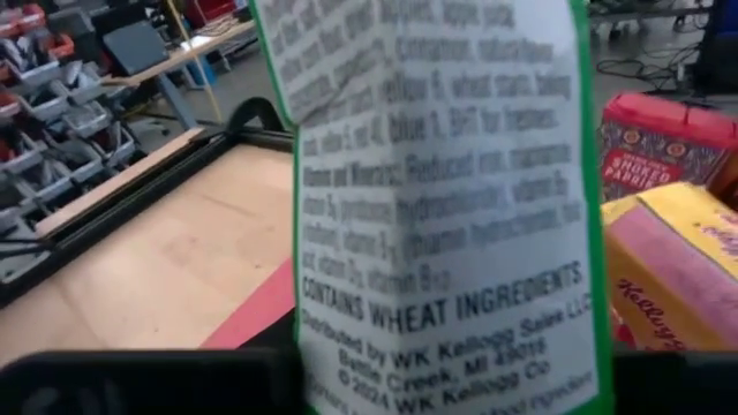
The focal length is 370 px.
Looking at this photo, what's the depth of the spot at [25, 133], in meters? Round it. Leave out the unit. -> 1.59
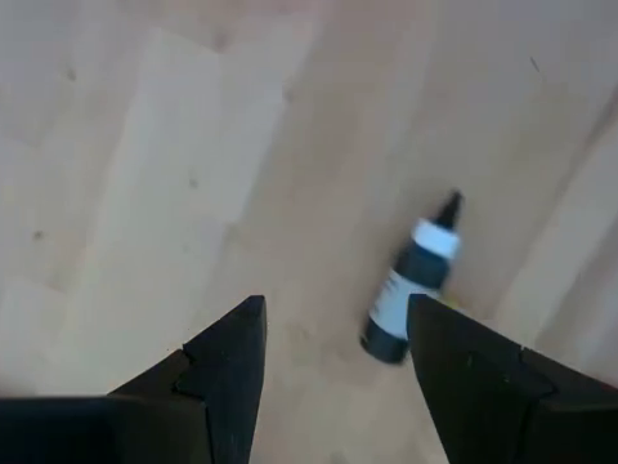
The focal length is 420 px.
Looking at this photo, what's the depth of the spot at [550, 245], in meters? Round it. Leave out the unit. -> 0.29
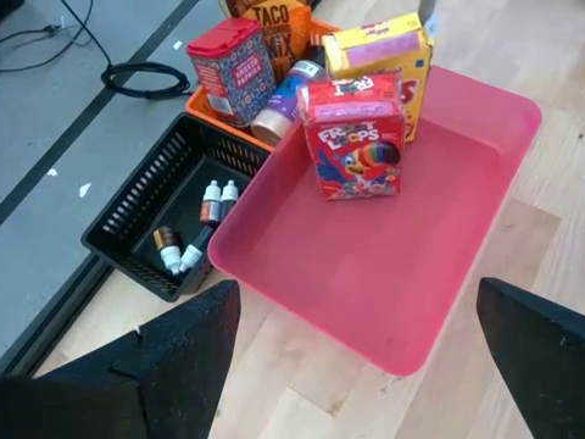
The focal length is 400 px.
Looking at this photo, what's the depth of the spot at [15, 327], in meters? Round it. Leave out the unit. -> 1.33
